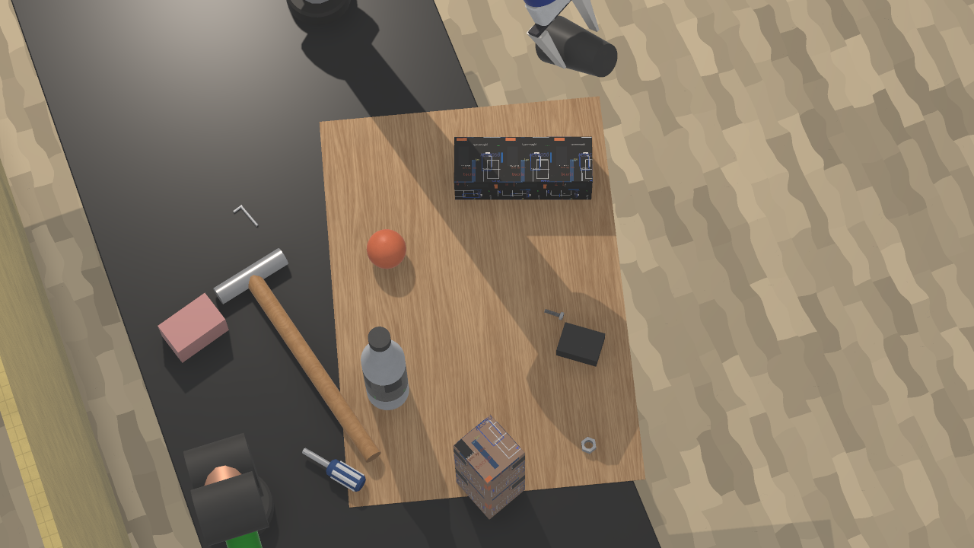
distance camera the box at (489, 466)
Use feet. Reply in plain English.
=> The camera is 10.7 ft from the box at (489, 466).
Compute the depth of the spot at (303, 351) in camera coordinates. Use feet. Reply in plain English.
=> The spot at (303, 351) sits about 11.5 ft away.
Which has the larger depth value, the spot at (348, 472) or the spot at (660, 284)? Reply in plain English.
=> That would be the spot at (660, 284).
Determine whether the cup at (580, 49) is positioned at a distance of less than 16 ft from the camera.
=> yes
